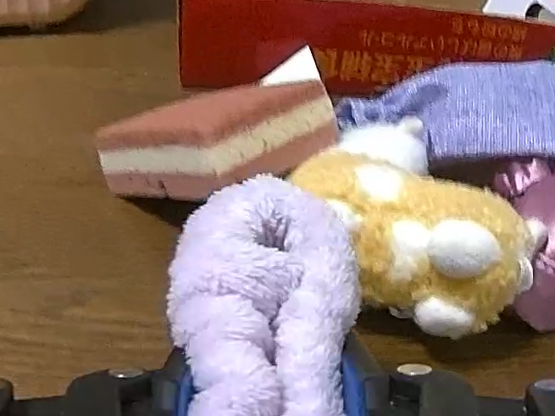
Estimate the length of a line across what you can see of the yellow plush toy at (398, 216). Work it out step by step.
Real size ~ 9.0 cm
Opposite edges: (323, 152), (505, 307)
Size in the image = sqrt((505 - 323)**2 + (307 - 152)**2) = 239 px
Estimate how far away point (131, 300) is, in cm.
25.4
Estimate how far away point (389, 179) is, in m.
0.230
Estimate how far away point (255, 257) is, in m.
0.137
